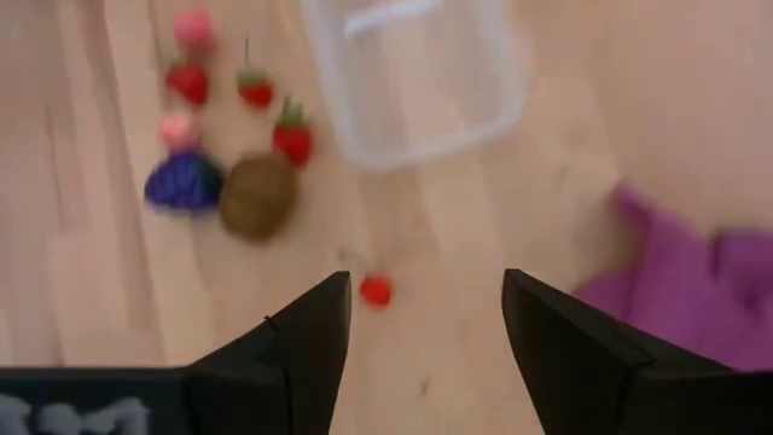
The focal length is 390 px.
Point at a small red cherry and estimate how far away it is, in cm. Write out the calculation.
Location: (377, 283)
Edges: (376, 273), (376, 306)
Apparent span = 306 - 273 = 33 px
Physical span: about 2.4 cm
Distance from the camera = focal length * physical span / apparent span = 390 * 2.4 / 33 = 28.4 cm
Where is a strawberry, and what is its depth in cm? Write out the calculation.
Location: (294, 138)
Edges: (276, 127), (313, 141)
Apparent span = sqrt((313 - 276)^2 + (141 - 127)^2) = 40 px
Physical span: about 2.8 cm
Distance from the camera = focal length * physical span / apparent span = 390 * 2.8 / 40 = 27.3 cm
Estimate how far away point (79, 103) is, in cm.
33.9
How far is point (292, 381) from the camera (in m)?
0.061
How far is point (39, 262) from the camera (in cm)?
33.2
